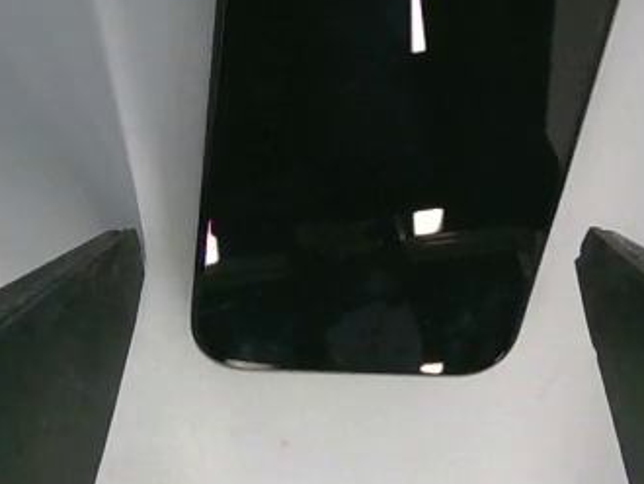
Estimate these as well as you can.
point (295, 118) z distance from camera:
13.7 centimetres
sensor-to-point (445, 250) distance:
15.4 centimetres
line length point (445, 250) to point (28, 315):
8.1 centimetres
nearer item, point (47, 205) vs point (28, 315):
point (28, 315)
